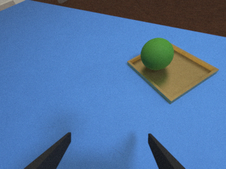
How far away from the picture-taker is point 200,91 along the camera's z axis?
23.4cm

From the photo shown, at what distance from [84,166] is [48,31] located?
52.3cm

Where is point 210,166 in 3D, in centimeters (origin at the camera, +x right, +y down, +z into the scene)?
(12.9, 10.9, 16.5)

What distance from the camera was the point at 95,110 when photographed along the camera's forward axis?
0.247 meters

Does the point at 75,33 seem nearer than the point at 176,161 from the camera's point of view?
No

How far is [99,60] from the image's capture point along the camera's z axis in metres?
0.343

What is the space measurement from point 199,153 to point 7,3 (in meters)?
2.345

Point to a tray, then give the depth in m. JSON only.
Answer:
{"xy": [175, 74], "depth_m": 0.265}

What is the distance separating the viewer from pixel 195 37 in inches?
13.20

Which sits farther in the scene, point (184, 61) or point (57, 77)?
point (57, 77)

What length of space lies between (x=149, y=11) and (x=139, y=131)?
2061mm

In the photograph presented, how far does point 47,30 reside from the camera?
0.524m

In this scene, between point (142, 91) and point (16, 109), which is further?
point (16, 109)

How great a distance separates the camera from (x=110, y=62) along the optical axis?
32.9cm

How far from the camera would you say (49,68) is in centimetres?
35.8

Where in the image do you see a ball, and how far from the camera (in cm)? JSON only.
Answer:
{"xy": [157, 54], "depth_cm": 23.4}

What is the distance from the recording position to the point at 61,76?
328 mm

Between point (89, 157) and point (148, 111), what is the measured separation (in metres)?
0.124

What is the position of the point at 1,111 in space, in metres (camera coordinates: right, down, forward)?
(-0.259, 0.062, 0.288)
